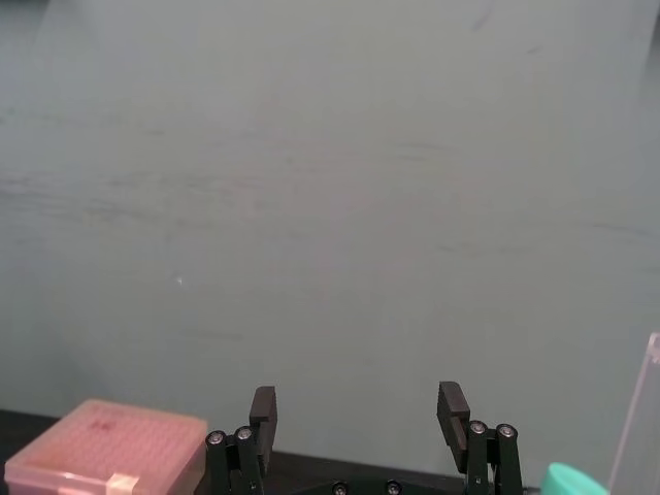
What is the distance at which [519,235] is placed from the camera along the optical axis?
57.9 cm

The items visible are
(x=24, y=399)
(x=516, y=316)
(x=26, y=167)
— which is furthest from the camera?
(x=24, y=399)

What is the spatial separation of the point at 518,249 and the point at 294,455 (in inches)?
16.23

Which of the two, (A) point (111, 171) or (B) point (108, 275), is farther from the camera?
(B) point (108, 275)

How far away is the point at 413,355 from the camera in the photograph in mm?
640

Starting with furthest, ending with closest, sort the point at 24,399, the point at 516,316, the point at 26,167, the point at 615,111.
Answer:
the point at 24,399 → the point at 26,167 → the point at 516,316 → the point at 615,111

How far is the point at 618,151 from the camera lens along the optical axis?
0.54 metres

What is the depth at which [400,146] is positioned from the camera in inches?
22.46

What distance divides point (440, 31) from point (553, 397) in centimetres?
56.4

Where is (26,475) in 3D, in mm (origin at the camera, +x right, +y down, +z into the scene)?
(-216, 156, 283)

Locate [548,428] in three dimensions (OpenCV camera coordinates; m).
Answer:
(0.341, 0.278, 0.642)

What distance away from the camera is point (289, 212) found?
2.010 feet

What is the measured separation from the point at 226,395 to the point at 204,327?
13.0cm

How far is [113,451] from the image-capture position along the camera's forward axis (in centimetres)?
30.6

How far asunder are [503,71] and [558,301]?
0.33 meters

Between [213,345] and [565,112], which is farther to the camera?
[213,345]

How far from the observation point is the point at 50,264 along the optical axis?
0.69 meters

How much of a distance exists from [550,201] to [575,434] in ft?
1.23

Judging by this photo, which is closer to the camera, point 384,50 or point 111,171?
point 384,50

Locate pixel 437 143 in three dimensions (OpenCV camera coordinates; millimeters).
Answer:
(144, -153, 564)

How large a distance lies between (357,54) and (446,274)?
33.6 cm

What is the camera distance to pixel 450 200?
0.58 metres

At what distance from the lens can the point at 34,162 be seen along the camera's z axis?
0.65 m
